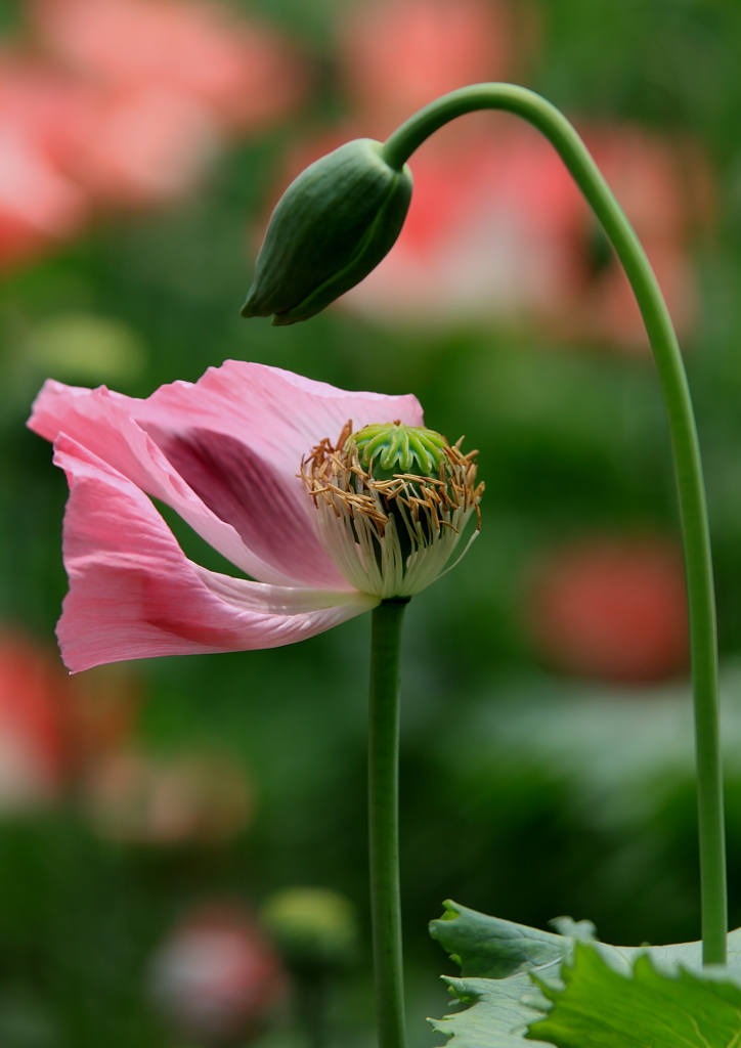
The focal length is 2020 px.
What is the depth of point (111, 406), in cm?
25.1
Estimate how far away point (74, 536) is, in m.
0.24
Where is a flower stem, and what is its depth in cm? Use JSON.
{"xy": [680, 448], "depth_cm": 23.7}
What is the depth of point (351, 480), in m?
0.28
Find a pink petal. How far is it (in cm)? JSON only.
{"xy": [206, 436], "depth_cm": 28.9}
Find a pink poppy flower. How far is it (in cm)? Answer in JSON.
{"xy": [233, 512], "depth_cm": 28.6}
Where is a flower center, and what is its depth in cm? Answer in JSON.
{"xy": [392, 505], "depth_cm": 27.3}
